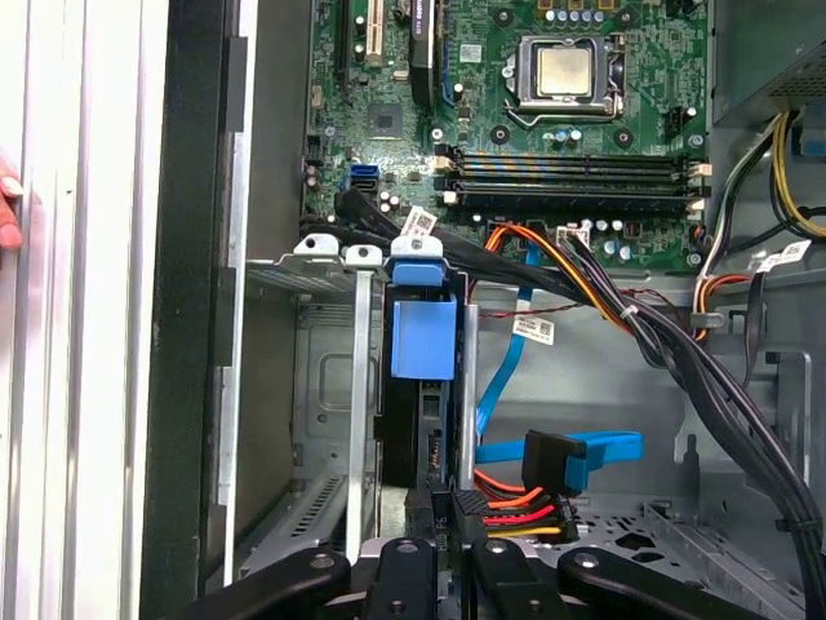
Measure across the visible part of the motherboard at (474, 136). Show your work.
Real span ≈ 24.4 cm
Opposite edges: (307, 136), (705, 136)
Span in the image = 705 - 307 = 398 px
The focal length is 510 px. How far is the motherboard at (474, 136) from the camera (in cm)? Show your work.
Depth = focal length · real span / span in the image = 510 · 24.4 / 398 = 31.3 cm
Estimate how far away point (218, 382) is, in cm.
16.4
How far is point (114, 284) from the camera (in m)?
0.34
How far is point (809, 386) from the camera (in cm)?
21.9
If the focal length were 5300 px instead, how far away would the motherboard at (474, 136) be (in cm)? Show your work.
Depth = focal length · real span / span in the image = 5300 · 24.4 / 398 = 324.9 cm
